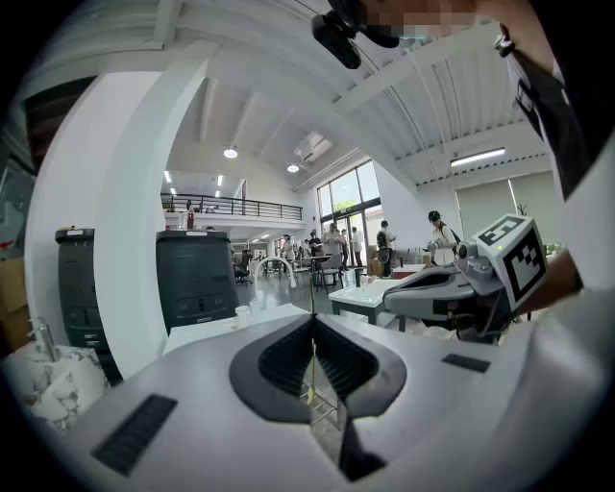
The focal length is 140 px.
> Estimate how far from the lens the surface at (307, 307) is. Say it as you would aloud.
two hundred twenty-six centimetres
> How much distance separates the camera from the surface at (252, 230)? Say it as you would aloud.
five hundred eighty-seven centimetres
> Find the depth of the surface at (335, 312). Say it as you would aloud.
one hundred eleven centimetres
